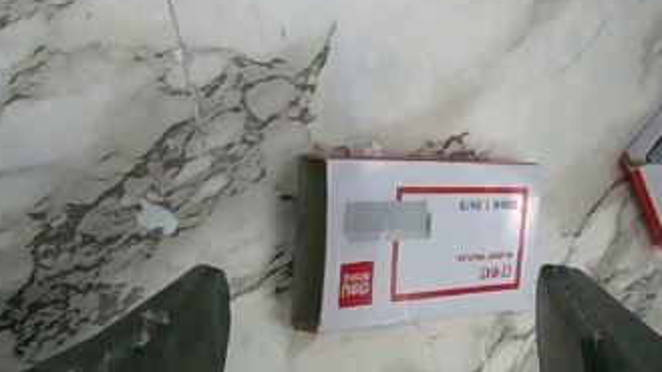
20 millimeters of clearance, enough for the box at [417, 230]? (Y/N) N
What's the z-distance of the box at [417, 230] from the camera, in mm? Estimated at 205 millimeters.
